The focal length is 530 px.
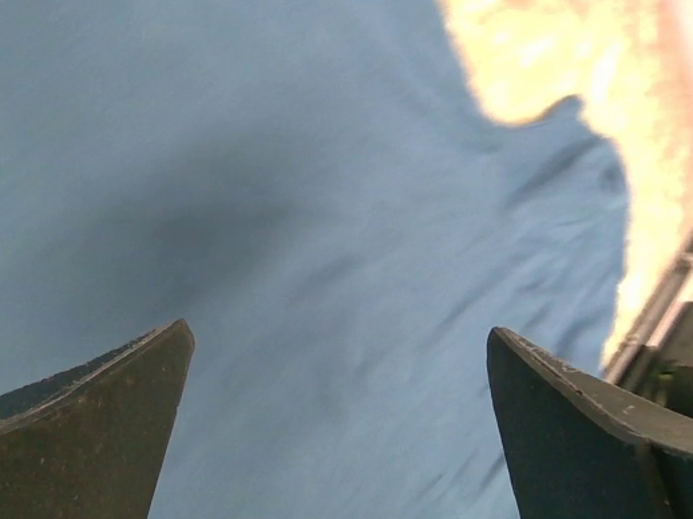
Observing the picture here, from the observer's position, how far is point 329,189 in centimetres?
27.9

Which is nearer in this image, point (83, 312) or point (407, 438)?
point (83, 312)

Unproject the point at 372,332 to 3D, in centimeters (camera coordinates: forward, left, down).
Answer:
(29.2, -1.5, 4.1)

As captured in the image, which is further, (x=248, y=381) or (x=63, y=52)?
(x=248, y=381)

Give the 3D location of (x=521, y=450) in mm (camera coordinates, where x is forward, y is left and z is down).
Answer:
(117, -40, 44)

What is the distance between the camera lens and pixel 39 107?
0.208m

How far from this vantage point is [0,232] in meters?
0.201

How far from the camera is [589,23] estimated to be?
416 millimetres

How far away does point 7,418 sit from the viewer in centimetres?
8.1

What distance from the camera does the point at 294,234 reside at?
268 mm

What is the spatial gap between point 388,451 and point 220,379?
0.112m

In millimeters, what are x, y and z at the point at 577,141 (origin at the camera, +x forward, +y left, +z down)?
(389, -173, -88)

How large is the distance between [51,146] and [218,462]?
0.155 m

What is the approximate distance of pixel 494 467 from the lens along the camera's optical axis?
13.12 inches

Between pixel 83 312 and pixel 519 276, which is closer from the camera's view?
pixel 83 312

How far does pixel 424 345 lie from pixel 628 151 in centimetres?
27.6

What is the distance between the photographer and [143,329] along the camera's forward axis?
227mm

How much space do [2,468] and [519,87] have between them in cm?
37.2

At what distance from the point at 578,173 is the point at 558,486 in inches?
12.21

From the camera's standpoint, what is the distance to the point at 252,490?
251 mm

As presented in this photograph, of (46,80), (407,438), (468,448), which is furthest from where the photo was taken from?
(468,448)

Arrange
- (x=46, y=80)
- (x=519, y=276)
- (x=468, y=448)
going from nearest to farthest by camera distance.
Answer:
(x=46, y=80) → (x=468, y=448) → (x=519, y=276)

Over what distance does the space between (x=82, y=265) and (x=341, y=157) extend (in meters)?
0.139
